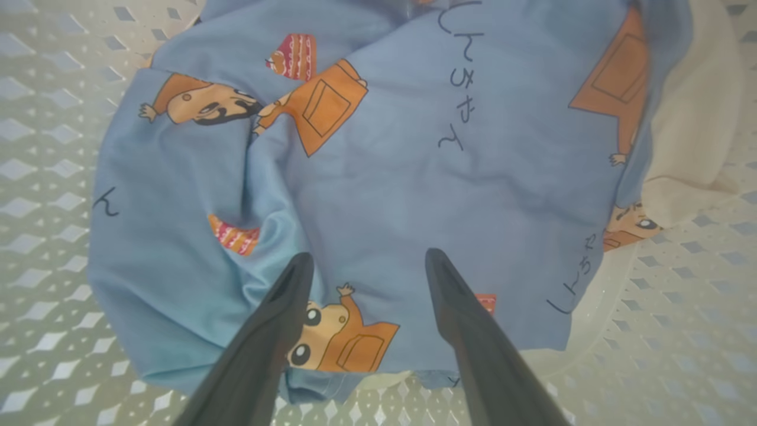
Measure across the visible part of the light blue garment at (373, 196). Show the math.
Real size ≈ 22.2 cm
Edge pixels: (94, 196), (639, 196)
Apparent size = 639 - 94 = 545 px
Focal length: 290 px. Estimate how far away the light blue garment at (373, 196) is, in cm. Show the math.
Distance from the camera = focal length · real size / apparent size = 290 · 22.2 / 545 = 11.8 cm
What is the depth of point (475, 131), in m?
0.118
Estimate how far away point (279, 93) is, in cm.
12.0
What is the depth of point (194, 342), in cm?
11.0
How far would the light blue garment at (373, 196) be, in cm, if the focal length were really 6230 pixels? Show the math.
Distance from the camera = focal length · real size / apparent size = 6230 · 22.2 / 545 = 253.8 cm
